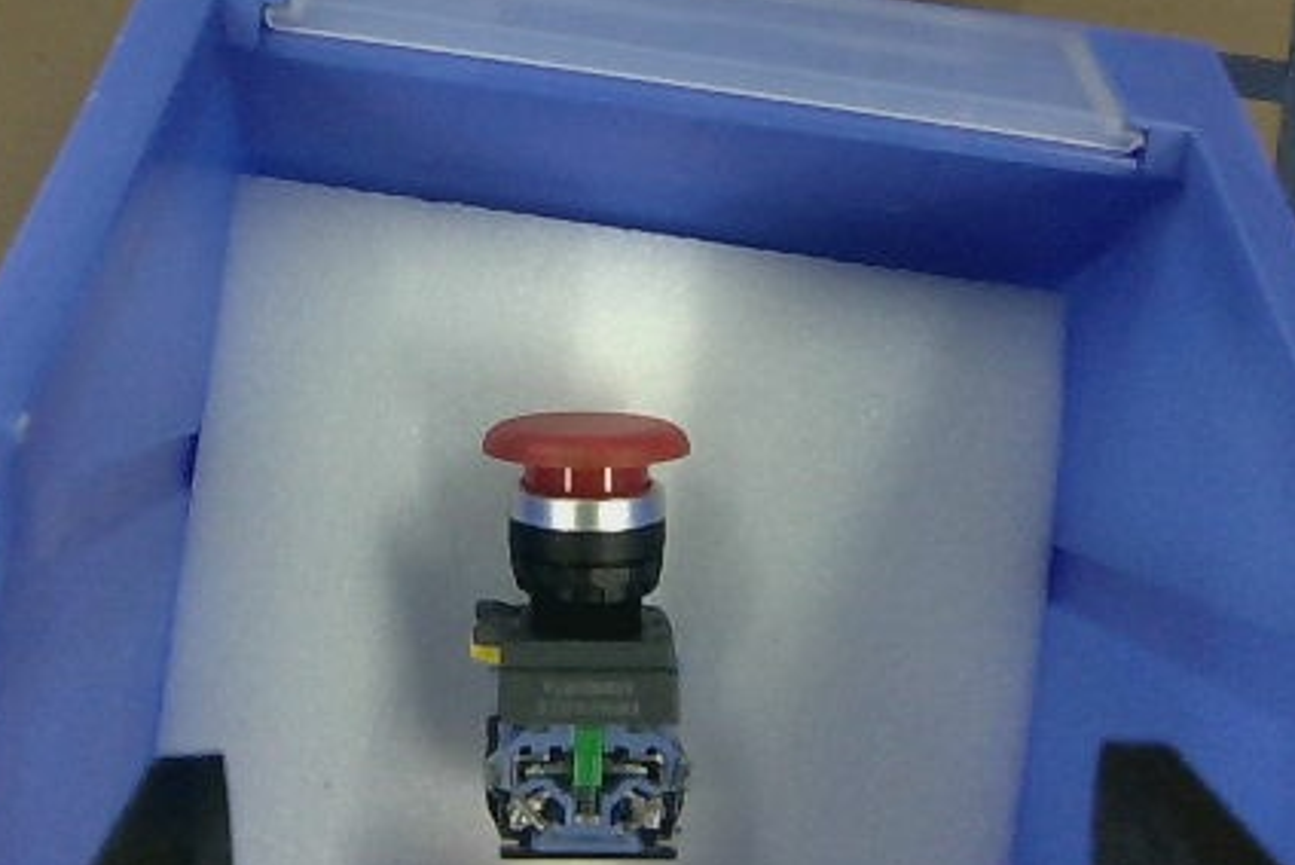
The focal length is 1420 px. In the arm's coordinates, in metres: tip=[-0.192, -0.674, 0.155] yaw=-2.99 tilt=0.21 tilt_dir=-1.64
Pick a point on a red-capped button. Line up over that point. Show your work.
Red-capped button: pixel (581, 609)
Going straight down, the gripper lands at: (597, 651)
Offset right in the picture: about -0.003 m
Offset up in the picture: about 0.007 m
Picture right, in the arm's axes = (cos(yaw), sin(yaw)) = (cos(-2.99), sin(-2.99)) = (-0.989, -0.151)
Picture up, in the arm's axes = (-sin(yaw), cos(yaw)) = (0.151, -0.989)
Move = offset right * picture right + offset up * picture up = -0.003 * (-0.989, -0.151) + 0.007 * (0.151, -0.989) = (0.004, -0.006) m
Target = tip + move = (-0.192, -0.674) + (0.004, -0.006) = (-0.188, -0.680) m
Distance to move = sqrt(0.004^2 + (-0.006)^2) = 0.007 m
Lined up before the move (within 0.02 m)? 0.007 < 0.02, so yes
